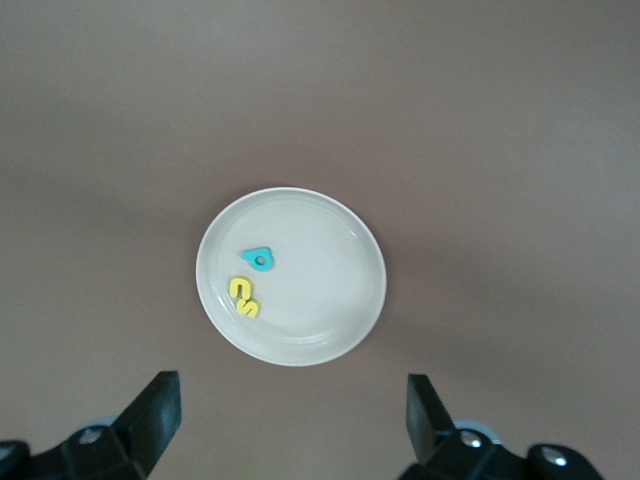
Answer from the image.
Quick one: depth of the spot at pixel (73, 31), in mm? 370 mm.
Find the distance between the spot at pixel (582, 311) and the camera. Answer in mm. 409 mm.
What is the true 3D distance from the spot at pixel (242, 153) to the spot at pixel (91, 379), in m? 0.350 m.
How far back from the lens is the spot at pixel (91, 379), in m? 0.484 m.
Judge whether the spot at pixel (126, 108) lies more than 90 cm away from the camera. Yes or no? No.
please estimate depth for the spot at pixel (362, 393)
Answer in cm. 45.9 cm.
